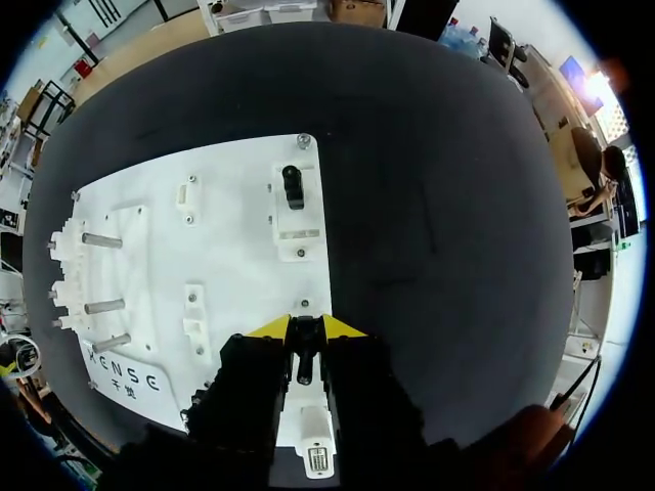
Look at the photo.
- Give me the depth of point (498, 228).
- 0.151 m.
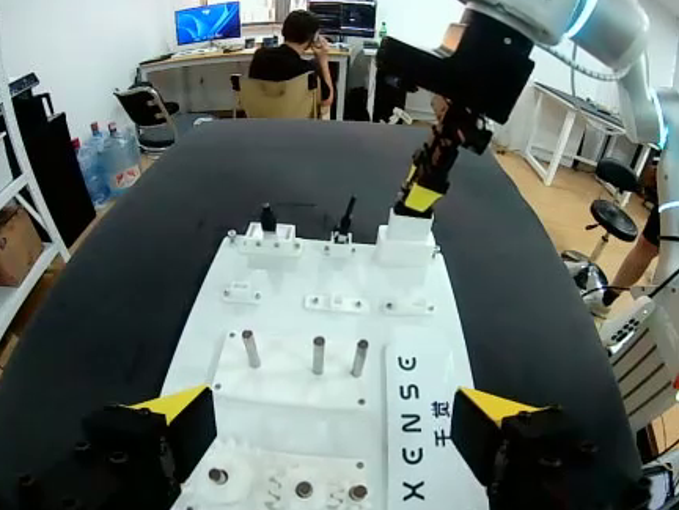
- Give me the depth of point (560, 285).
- 0.358 m.
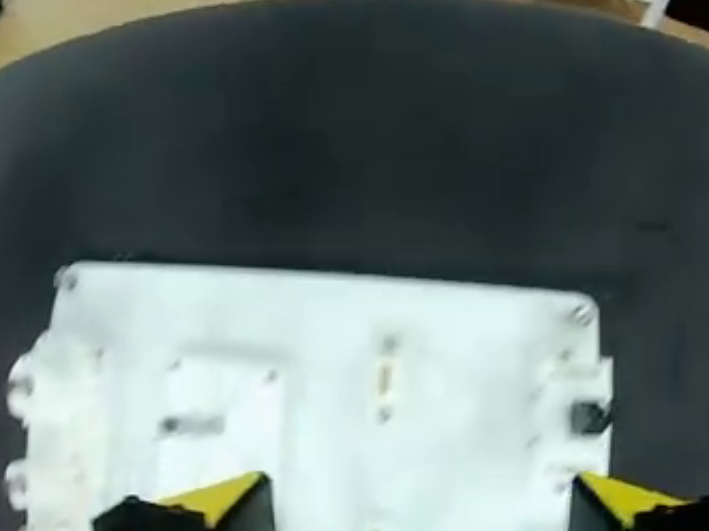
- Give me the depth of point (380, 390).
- 0.188 m.
